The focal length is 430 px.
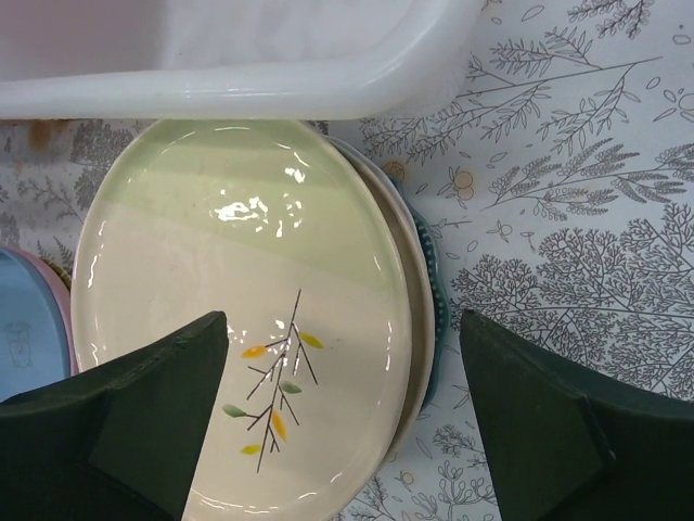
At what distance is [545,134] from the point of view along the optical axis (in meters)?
0.219

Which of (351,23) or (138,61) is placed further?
(138,61)

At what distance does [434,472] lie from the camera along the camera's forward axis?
249mm

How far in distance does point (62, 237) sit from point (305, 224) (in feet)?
1.138

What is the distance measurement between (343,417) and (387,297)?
0.056 metres

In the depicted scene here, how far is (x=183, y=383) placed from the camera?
0.109m

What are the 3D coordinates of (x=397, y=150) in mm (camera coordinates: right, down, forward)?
(30, -69, 256)

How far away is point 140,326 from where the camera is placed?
0.784 ft

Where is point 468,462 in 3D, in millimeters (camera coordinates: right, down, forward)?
(69, 112, 240)

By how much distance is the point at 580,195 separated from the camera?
212 millimetres

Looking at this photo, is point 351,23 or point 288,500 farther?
point 351,23

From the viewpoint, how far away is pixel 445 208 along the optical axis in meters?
0.244

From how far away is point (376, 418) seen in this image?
0.172 metres

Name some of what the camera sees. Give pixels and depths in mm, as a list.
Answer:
- cream leaf-pattern plate [239, 326]: 205 mm

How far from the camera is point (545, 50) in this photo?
21.8 cm

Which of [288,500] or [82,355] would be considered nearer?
[288,500]

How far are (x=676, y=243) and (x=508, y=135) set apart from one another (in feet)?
0.311

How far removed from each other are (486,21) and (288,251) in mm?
168
